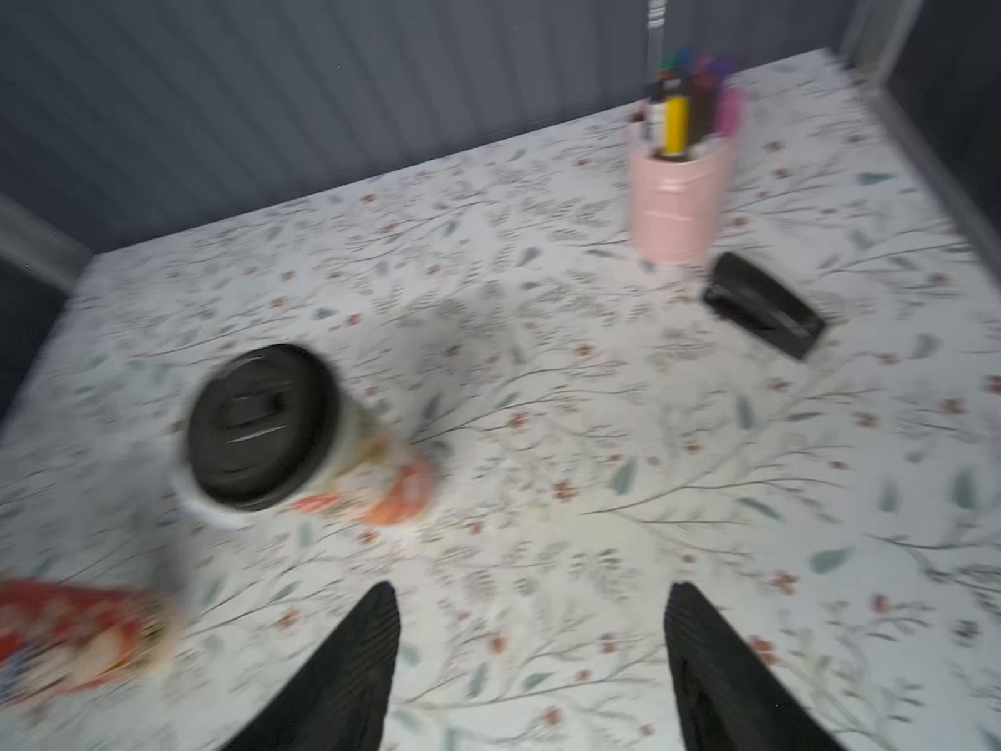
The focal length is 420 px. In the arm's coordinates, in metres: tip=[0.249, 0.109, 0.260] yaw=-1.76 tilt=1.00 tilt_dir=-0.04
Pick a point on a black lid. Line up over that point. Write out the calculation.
Black lid: at (266, 408)
Spot straight below the gripper: (620, 620)
Gap right in the image ~ -0.159 m
Gap up in the image ~ 0.088 m
Image right, in the arm's axes = (cos(yaw), sin(yaw)) = (cos(-1.76), sin(-1.76)) = (-0.188, -0.982)
Image up, in the arm's axes = (-sin(yaw), cos(yaw)) = (0.982, -0.188)
Move = gap right * image right + gap up * image up = -0.159 * (-0.188, -0.982) + 0.088 * (0.982, -0.188) = (0.116, 0.140) m
Target = tip + move = (0.249, 0.109) + (0.116, 0.140) = (0.365, 0.249) m
Length of the move = sqrt(0.116**2 + 0.140**2) = 0.182 m
Lined up before the move (within 0.02 m)? 0.182 >= 0.02, so no
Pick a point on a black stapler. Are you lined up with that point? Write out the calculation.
Black stapler: at (746, 295)
Spot straight below the gripper: (620, 620)
Gap right in the image ~ 0.127 m
Gap up in the image ~ 0.221 m
Image right, in the arm's axes = (cos(yaw), sin(yaw)) = (cos(-1.76), sin(-1.76)) = (-0.188, -0.982)
Image up, in the arm's axes = (-sin(yaw), cos(yaw)) = (0.982, -0.188)
Move = gap right * image right + gap up * image up = 0.127 * (-0.188, -0.982) + 0.221 * (0.982, -0.188) = (0.193, -0.166) m
Target = tip + move = (0.249, 0.109) + (0.193, -0.166) = (0.442, -0.057) m
Length of the move = sqrt(0.193**2 + (-0.166)**2) = 0.255 m
Lined up (within 0.02 m)? 0.255 >= 0.02, so no
